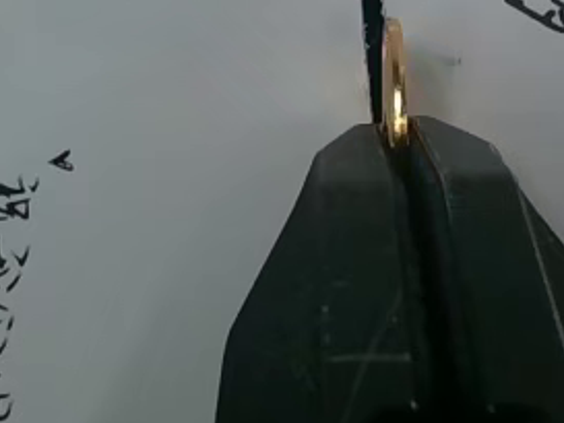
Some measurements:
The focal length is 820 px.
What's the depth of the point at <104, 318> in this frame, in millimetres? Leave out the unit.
101

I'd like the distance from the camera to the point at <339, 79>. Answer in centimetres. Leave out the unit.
11.3

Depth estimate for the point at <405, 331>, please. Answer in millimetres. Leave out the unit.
64

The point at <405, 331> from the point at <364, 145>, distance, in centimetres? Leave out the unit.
3.4

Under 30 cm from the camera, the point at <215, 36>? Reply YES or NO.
YES.

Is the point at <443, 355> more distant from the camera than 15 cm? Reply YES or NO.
NO.

